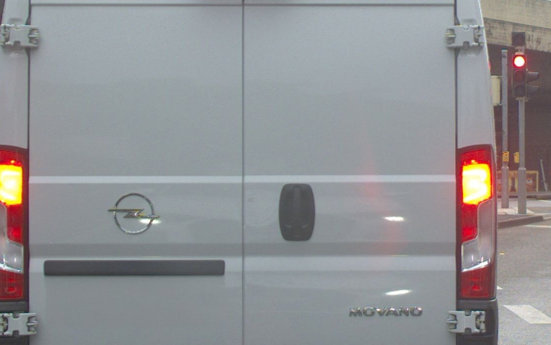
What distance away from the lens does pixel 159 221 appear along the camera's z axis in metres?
6.70

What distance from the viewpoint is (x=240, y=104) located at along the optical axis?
6725 millimetres

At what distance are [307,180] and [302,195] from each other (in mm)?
62

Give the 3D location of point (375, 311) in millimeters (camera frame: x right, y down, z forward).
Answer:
(393, 539, 6717)

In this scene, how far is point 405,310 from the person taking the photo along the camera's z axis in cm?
667

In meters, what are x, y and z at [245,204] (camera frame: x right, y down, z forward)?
(-0.12, 0.12, 6.67)

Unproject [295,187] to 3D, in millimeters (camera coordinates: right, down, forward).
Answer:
(76, 56, 6678)

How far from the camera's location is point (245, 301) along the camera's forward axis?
22.0 feet

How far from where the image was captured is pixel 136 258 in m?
6.70

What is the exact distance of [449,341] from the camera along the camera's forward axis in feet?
22.0

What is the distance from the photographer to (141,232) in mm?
6715

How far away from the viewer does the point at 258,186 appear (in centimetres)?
669

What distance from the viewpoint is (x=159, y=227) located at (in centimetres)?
665
